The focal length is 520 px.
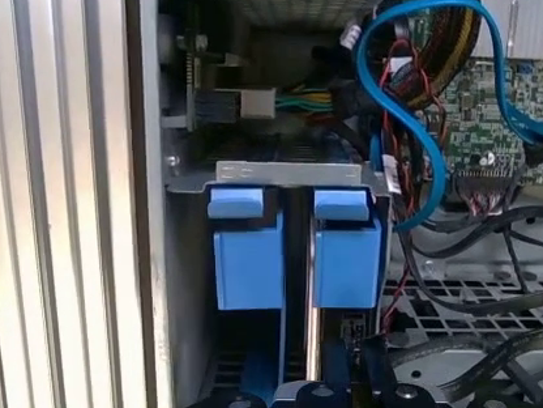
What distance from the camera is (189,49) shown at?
16.5cm

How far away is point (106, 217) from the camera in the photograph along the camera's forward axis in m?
0.320

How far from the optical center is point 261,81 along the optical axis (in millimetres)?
279

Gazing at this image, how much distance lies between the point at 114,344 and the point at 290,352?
0.558ft

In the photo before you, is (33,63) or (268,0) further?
(33,63)

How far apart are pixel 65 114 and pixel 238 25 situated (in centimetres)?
15.0

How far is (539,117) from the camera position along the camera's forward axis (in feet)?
0.931

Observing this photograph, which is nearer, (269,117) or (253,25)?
(269,117)

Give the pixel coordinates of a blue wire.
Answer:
(414,9)

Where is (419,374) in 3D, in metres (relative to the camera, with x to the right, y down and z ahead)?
(0.069, 0.079, 0.235)

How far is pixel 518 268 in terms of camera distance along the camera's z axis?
311 millimetres

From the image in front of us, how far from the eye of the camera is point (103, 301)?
13.02 inches

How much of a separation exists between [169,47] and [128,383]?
0.261m

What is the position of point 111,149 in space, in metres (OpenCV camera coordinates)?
(-0.093, -0.032, 0.311)

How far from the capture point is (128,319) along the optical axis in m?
0.334

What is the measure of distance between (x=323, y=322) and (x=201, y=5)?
0.111 meters

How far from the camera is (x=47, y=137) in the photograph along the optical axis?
1.012 feet

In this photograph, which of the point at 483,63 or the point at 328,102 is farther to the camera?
the point at 483,63
